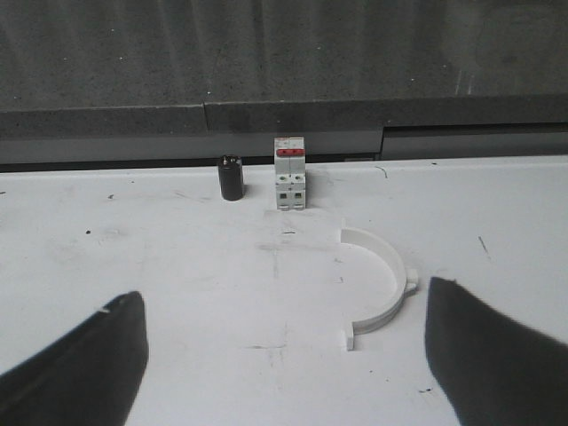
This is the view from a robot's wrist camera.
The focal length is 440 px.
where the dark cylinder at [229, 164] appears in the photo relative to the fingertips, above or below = Above
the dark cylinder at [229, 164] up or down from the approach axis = Down
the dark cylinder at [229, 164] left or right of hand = Left
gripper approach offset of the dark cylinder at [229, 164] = 39.6 cm
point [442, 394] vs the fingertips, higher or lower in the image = Lower
